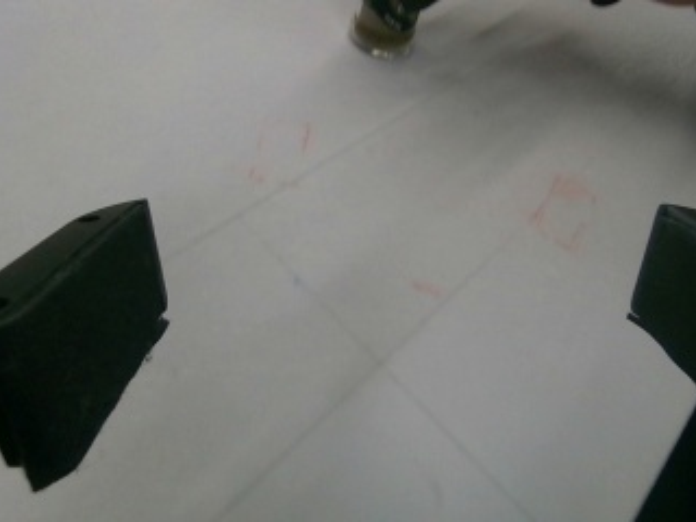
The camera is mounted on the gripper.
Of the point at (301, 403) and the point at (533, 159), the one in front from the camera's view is the point at (301, 403).
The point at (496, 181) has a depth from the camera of 25.0 cm.
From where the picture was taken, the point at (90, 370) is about 7.0 cm away.
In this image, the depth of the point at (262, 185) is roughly 22.8 cm.
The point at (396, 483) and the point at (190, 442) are 7.5 cm apart.
